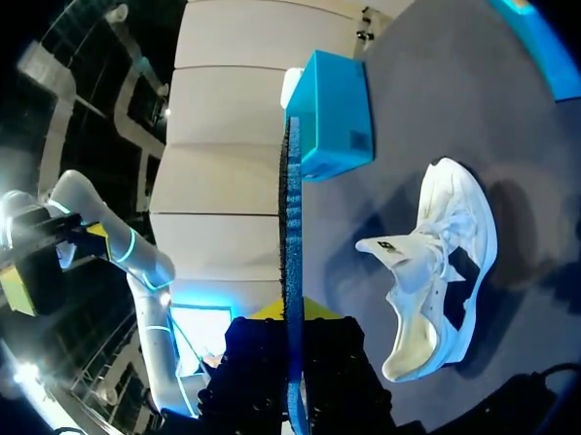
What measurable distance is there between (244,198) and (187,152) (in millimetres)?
753

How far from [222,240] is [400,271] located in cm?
174.3

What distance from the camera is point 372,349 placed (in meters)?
0.379

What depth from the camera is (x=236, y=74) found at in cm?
155.6

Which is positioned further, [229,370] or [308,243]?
[308,243]

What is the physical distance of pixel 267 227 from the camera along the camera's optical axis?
174.6 cm

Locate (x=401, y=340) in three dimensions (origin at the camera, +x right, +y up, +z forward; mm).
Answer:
(146, -161, 206)

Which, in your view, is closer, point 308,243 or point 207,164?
point 308,243

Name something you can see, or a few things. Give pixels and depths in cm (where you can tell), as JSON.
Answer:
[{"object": "insole", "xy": [292, 228]}, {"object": "shoe", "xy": [438, 265], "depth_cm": 16.2}]

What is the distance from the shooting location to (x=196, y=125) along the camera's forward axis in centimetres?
168.3

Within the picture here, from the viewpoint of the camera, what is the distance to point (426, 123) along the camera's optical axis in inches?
10.38

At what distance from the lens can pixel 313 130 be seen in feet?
2.526

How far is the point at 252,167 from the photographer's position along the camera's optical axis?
5.868ft

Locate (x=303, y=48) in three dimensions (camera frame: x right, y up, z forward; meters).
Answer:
(0.109, 1.652, 1.491)

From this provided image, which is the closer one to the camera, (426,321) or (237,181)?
(426,321)

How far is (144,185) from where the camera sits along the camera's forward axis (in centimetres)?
443.5

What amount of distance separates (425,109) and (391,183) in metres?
0.165

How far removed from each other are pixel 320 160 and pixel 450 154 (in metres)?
0.295
